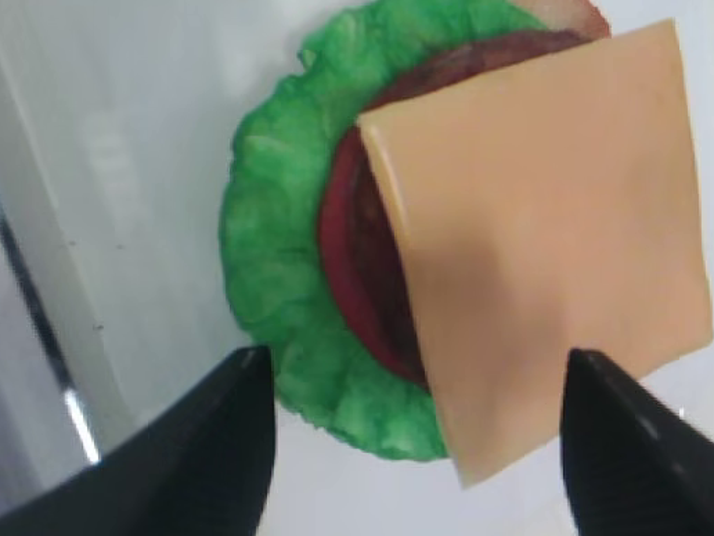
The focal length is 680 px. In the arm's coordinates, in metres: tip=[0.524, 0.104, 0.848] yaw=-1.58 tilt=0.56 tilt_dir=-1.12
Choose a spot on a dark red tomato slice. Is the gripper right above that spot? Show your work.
Dark red tomato slice: at (342, 236)
Spot straight below the gripper: (326, 315)
Offset right in the picture ≈ 0.001 m
Offset up in the picture ≈ 0.020 m
Picture right, in the arm's axes = (cos(yaw), sin(yaw)) = (cos(-1.58), sin(-1.58)) = (-0.009, -1.000)
Picture up, in the arm's axes = (-sin(yaw), cos(yaw)) = (1.000, -0.009)
Move = offset right × picture right + offset up × picture up = 0.001 × (-0.009, -1.000) + 0.020 × (1.000, -0.009) = (0.020, -0.001) m
Goal = tip + move = (0.524, 0.104) + (0.020, -0.001) = (0.544, 0.103) m
Length of the move = √(0.020² + (-0.001)²) = 0.02002 m
Lined up (within 0.02 m)? 0.02002 ≥ 0.02, so no
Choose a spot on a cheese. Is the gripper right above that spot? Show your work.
Cheese: at (538, 236)
Spot straight below the gripper: (326, 315)
Offset right in the picture ≈ 0.040 m
Offset up in the picture ≈ 0.019 m
Picture right, in the arm's axes = (cos(yaw), sin(yaw)) = (cos(-1.58), sin(-1.58)) = (-0.009, -1.000)
Picture up, in the arm's axes = (-sin(yaw), cos(yaw)) = (1.000, -0.009)
Move = offset right × picture right + offset up × picture up = 0.040 × (-0.009, -1.000) + 0.019 × (1.000, -0.009) = (0.019, -0.040) m
Goal = tip + move = (0.524, 0.104) + (0.019, -0.040) = (0.543, 0.064) m
Length of the move = √(0.019² + (-0.040)²) = 0.044 m
Lined up (within 0.02 m)? 0.044 ≥ 0.02, so no
